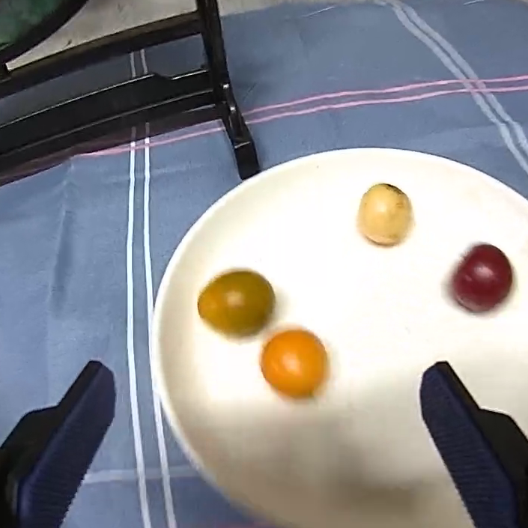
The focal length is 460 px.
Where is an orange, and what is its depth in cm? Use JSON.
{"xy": [293, 356], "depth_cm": 22.2}
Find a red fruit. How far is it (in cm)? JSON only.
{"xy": [480, 285], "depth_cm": 23.8}
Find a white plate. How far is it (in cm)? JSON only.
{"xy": [342, 468], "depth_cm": 21.0}
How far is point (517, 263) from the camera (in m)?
0.264
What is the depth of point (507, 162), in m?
0.321
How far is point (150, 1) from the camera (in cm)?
90.1
